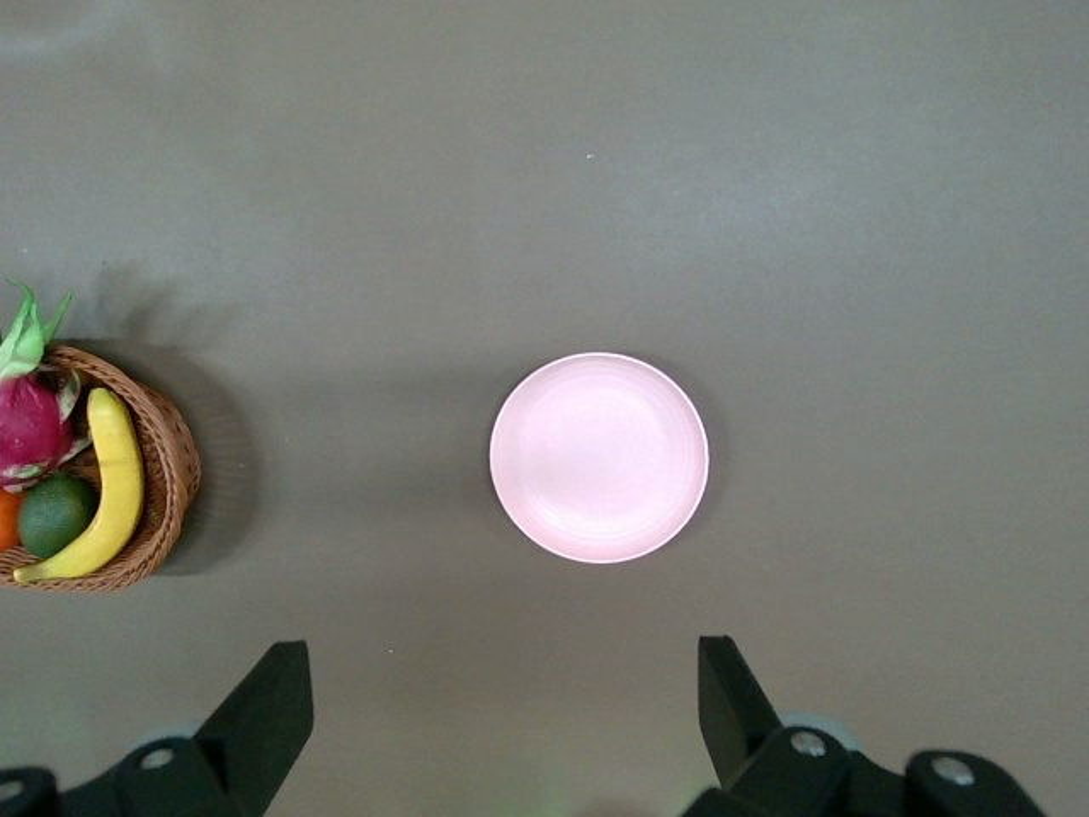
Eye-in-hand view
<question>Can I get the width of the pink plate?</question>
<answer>0.195m</answer>
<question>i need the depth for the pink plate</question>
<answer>0.601m</answer>
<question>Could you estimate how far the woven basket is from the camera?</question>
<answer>0.599m</answer>
